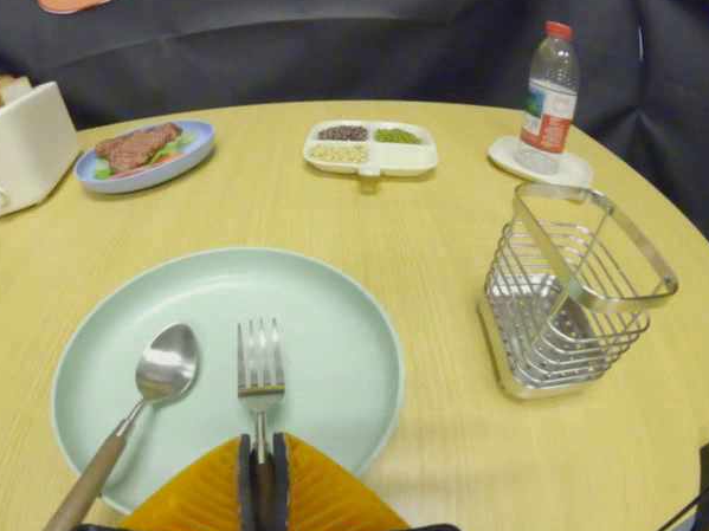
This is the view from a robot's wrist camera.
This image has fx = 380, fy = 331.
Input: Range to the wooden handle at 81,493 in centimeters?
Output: 9.8 cm.
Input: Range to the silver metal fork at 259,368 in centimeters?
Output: 19.4 cm.
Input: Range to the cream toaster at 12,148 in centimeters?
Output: 29.7 cm.
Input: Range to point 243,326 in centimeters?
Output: 22.6 cm.
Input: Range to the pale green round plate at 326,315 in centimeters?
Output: 23.5 cm.
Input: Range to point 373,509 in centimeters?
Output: 8.4 cm.
